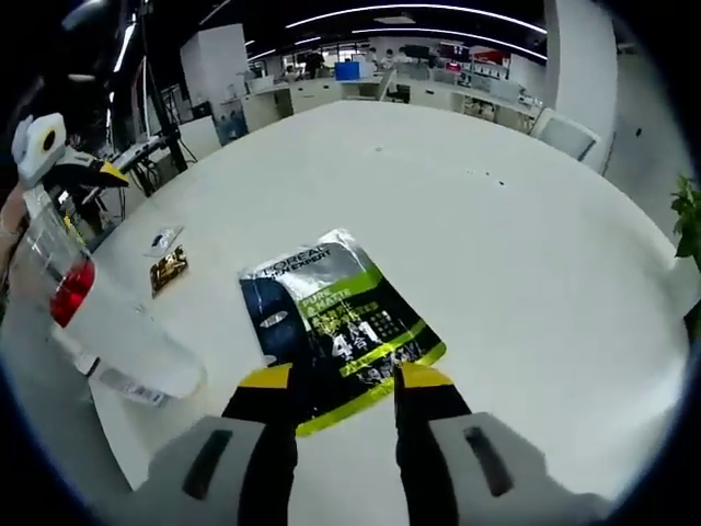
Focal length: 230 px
Check if the flat foil pouch at (334,321) is closer to camera than the spot at pixel (285,96).
yes
The spot at pixel (308,320) and the spot at pixel (267,119): which one is nearer to the camera?
the spot at pixel (308,320)
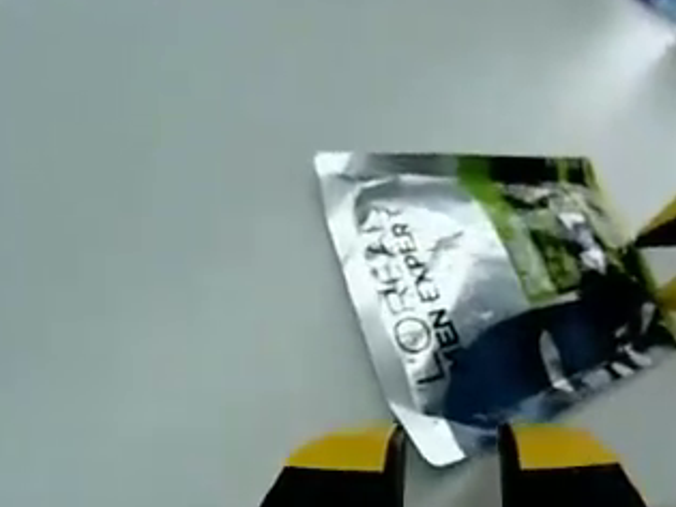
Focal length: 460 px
Check if the spot at pixel (374,50) is closer to camera than the silver pouch at (490,293).
no
The round white table at (93,132) and the spot at pixel (576,33): which one is nearer to the camera?
the round white table at (93,132)
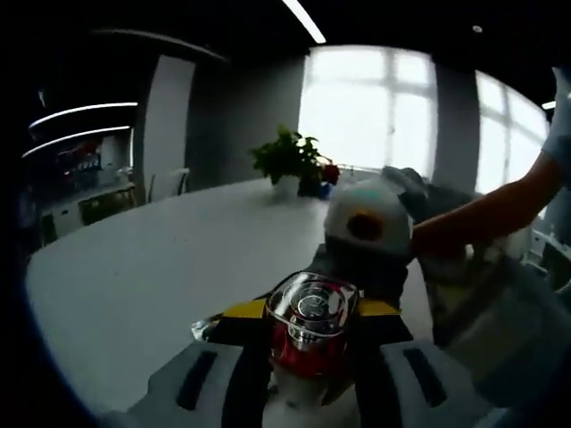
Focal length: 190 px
Check if the potted plant at (290,159) is closer to camera than the spot at pixel (314,91).
yes
The spot at pixel (418,189) and the spot at pixel (367,135): which one is nearer to the camera?
the spot at pixel (418,189)
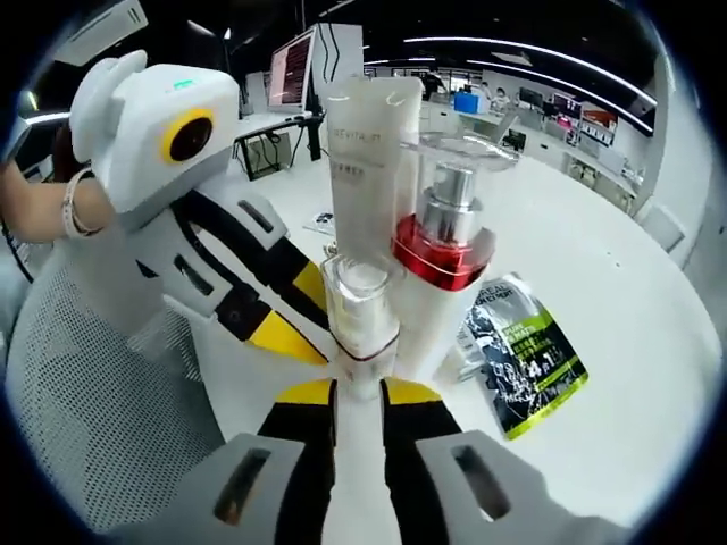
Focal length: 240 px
Check if the green-and-black packet at (525,362) is closer to camera than the tube at (366,137).
no
